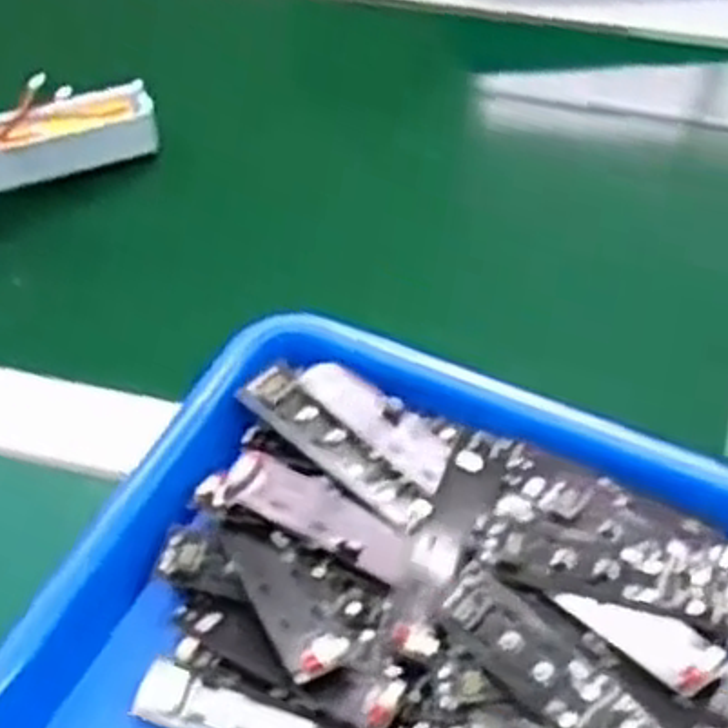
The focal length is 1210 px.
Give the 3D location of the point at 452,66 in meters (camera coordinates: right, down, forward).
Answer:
(0.082, -0.271, 1.104)

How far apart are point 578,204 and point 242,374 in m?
0.743

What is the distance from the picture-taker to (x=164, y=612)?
468mm

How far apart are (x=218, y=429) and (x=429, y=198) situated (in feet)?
2.226

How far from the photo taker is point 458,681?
1.311 feet

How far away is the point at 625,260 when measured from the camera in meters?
1.189

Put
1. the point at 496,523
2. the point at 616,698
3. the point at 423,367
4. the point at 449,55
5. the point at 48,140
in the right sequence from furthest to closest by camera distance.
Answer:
the point at 449,55 → the point at 48,140 → the point at 423,367 → the point at 496,523 → the point at 616,698

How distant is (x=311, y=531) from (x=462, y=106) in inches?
29.51

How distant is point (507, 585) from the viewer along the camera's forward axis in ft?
1.362

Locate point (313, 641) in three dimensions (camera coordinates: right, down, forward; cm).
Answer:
(-1.7, 9.6, 41.8)

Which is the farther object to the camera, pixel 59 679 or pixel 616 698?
pixel 59 679

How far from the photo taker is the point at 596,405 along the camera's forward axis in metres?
1.190

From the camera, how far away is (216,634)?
1.450ft

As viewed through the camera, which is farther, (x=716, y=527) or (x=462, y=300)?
(x=462, y=300)

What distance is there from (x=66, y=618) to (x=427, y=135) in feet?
2.484

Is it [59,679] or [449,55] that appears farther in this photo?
[449,55]

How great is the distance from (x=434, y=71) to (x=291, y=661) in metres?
0.777

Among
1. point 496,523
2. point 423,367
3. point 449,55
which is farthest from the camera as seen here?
point 449,55

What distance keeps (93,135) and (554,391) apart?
0.656 m

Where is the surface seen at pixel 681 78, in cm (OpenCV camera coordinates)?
(31.3, -28.1, 118.2)

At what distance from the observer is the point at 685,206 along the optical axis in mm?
1198

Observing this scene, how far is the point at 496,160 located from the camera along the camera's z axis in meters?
1.145

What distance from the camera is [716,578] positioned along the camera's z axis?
0.408m
